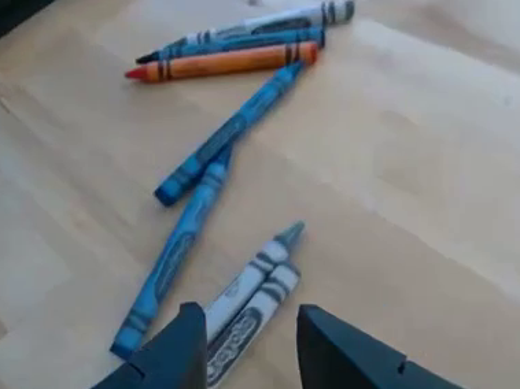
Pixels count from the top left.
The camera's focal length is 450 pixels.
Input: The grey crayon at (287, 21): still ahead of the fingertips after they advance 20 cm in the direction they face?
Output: no
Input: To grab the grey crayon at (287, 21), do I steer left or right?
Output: Looks like right.
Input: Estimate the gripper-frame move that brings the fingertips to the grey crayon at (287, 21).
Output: Move the gripper 2.4 cm to the right, 8.2 cm up and 14.2 cm forward.
